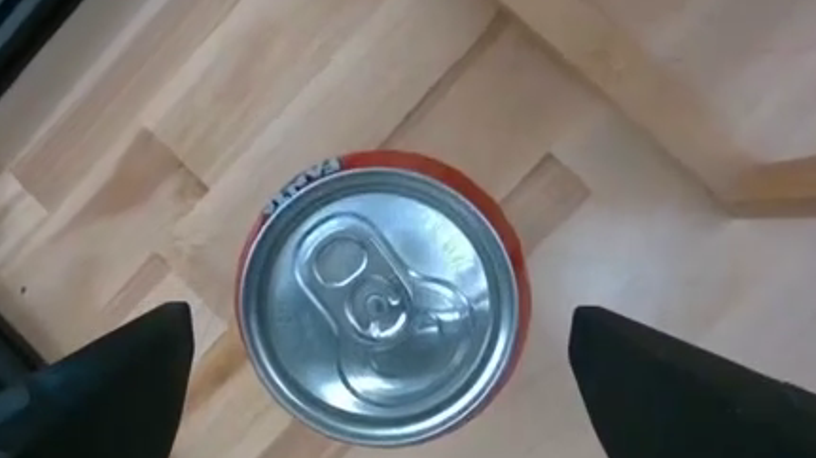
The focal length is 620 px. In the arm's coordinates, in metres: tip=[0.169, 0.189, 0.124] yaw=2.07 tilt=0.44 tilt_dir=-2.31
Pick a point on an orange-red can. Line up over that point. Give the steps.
Orange-red can: pixel (377, 303)
Spot straight below the gripper: (386, 325)
Gap right in the picture: about -0.001 m
Gap up in the picture: about 0.004 m
Picture right, in the arm's axes = (cos(yaw), sin(yaw)) = (cos(2.07), sin(2.07)) = (-0.479, 0.878)
Picture up, in the arm's axes = (-sin(yaw), cos(yaw)) = (-0.878, -0.479)
Move = gap right * picture right + gap up * picture up = -0.001 * (-0.479, 0.878) + 0.004 * (-0.878, -0.479) = (-0.003, -0.003) m
Goal = tip + move = (0.169, 0.189) + (-0.003, -0.003) = (0.166, 0.186) m
Distance to move = sqrt((-0.003)^2 + (-0.003)^2) = 0.004 m
Lined up before the move (within 0.02 m)? 0.004 < 0.02, so yes
